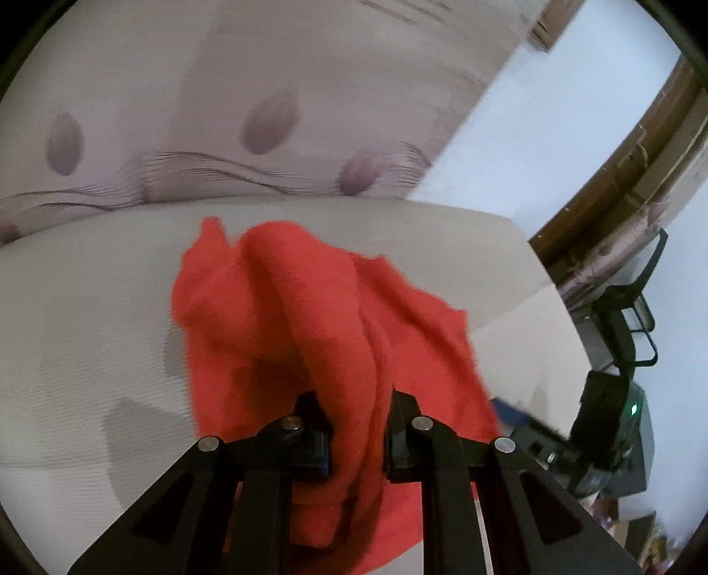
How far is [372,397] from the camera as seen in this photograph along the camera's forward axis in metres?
0.080

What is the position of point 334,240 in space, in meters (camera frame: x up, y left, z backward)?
(0.064, 0.022, -0.296)

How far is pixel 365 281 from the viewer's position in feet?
0.850

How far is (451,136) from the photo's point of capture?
0.296 meters

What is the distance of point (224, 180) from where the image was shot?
0.815 feet

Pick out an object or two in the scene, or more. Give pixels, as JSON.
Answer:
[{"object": "grey woven cushion", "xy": [89, 310]}, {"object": "small red garment", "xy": [310, 310]}]

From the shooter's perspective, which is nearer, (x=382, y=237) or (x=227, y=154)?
(x=227, y=154)

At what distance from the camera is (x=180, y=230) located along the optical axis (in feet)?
0.755

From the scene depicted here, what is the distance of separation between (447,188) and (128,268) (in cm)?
44.6

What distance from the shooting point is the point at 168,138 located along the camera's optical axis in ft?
0.540

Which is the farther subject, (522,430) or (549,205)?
(549,205)

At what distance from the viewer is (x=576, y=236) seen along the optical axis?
31.85 inches

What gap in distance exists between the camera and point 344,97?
8.08 inches

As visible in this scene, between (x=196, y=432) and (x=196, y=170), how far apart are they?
0.237 metres

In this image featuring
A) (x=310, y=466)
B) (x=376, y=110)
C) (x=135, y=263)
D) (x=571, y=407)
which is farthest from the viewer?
(x=571, y=407)

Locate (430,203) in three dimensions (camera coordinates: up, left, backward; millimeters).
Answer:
(159, -128, -422)

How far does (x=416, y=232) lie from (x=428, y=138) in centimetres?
13.1

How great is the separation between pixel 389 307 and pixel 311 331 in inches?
6.85
